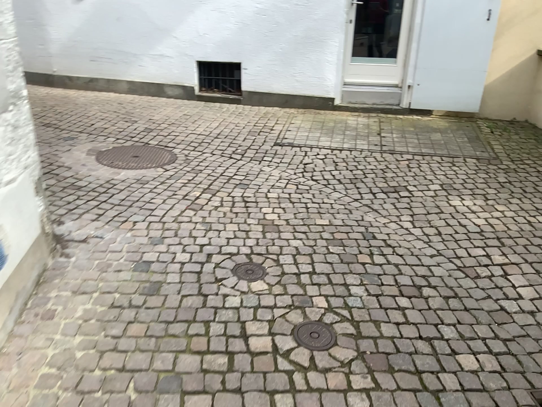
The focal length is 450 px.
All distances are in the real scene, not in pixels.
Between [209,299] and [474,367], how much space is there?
1254mm

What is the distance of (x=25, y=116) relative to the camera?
2266 millimetres

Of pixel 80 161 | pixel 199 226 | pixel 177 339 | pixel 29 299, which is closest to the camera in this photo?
pixel 177 339

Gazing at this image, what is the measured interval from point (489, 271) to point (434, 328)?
730 mm

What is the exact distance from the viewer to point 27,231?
222cm

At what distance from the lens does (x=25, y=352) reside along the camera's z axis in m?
1.89

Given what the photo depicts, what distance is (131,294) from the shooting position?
2283 millimetres

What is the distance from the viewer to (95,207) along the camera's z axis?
3.17 metres

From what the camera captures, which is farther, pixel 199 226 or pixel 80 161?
pixel 80 161

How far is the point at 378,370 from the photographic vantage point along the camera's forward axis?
1.89 metres

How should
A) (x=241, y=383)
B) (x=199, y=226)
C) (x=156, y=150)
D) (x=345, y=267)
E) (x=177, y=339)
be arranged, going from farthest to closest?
(x=156, y=150) > (x=199, y=226) > (x=345, y=267) > (x=177, y=339) > (x=241, y=383)

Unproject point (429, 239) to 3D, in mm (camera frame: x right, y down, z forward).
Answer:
(1080, 236, 2980)

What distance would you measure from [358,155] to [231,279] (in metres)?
2.50

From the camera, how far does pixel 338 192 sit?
365cm

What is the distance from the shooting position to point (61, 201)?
10.6 feet

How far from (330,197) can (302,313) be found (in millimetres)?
1518

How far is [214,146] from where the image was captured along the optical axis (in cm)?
472

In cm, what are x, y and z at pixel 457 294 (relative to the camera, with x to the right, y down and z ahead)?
(103, 49, 243)

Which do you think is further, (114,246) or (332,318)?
(114,246)

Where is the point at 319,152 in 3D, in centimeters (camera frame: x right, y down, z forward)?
(54, -52, 456)

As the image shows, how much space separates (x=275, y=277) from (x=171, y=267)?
59cm

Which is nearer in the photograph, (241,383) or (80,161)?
(241,383)

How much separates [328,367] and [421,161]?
2.92 meters
